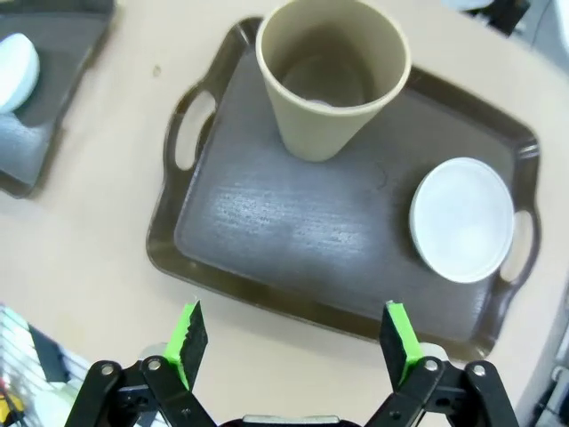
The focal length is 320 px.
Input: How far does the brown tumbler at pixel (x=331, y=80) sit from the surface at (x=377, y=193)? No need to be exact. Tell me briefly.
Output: They're about 5 in apart.
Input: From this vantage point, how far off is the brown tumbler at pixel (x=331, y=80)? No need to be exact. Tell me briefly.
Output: Roughly 13 in from the viewpoint.
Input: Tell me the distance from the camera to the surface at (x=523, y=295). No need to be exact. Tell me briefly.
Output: 13 in, roughly.
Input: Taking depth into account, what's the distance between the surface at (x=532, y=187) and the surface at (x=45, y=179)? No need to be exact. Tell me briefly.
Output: Close to 23 in.
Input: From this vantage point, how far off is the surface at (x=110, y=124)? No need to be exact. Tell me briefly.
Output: The camera is 13 in from the surface at (x=110, y=124).
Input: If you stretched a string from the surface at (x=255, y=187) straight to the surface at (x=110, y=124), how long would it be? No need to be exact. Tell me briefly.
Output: It comes to 7 in.
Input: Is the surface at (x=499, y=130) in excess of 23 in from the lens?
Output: Nope.
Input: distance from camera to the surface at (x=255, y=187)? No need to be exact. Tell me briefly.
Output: I'd say 13 in.
